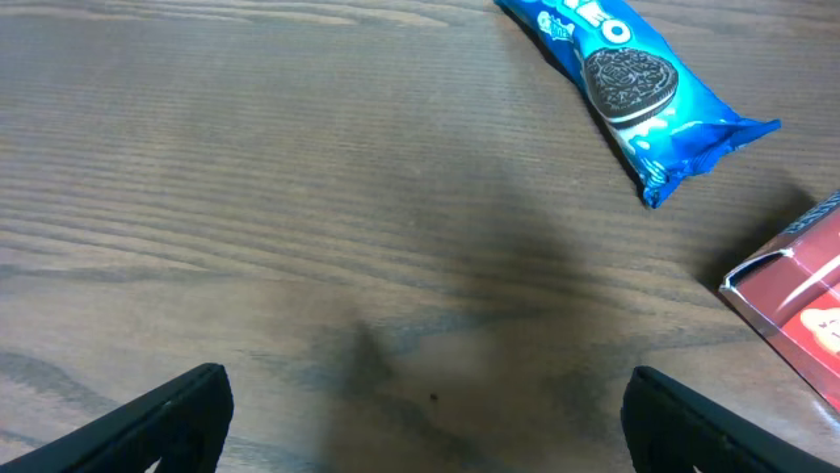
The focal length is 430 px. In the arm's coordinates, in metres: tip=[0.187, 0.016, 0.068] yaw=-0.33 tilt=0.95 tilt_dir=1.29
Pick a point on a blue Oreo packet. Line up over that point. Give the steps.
Blue Oreo packet: at (675, 129)
Going straight down, the gripper lands at: (432, 420)
Gap right in the image: about 0.107 m
Gap up in the image: about 0.112 m
Image right, in the arm's axes = (cos(yaw), sin(yaw)) = (cos(-0.33), sin(-0.33)) = (0.946, -0.324)
Image up, in the arm's axes = (-sin(yaw), cos(yaw)) = (0.324, 0.946)
Move = gap right * image right + gap up * image up = 0.107 * (0.946, -0.324) + 0.112 * (0.324, 0.946) = (0.138, 0.071) m
New position = tip + move = (0.187, 0.016) + (0.138, 0.071) = (0.325, 0.087) m
Distance to move = sqrt(0.138^2 + 0.071^2) = 0.155 m
Lined up before moving (within 0.02 m)? 0.155 >= 0.02, so no
